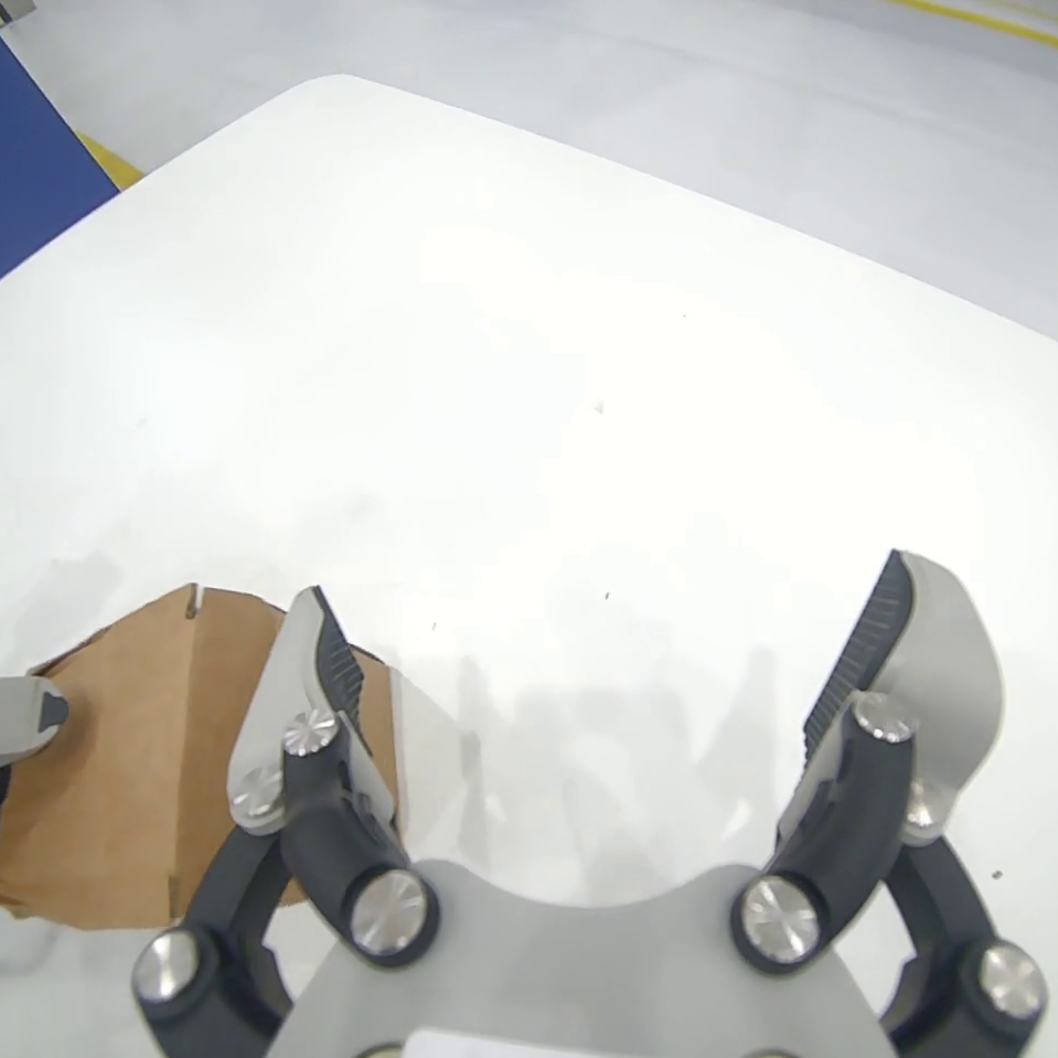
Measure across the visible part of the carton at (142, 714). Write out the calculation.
True span: about 8.8 cm
Endpoints: (87, 928), (175, 591)
Span in pixels = sqrt((175 - 87)^2 + (928 - 591)^2) = 348 px
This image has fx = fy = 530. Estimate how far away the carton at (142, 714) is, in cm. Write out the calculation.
Depth = focal length * true span / span in pixels = 530 * 8.8 / 348 = 13.4 cm
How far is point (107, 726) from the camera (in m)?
0.134
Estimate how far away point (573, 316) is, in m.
0.314
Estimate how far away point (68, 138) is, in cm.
93.7
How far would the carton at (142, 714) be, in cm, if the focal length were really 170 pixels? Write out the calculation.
Depth = focal length * true span / span in pixels = 170 * 8.8 / 348 = 4.3 cm
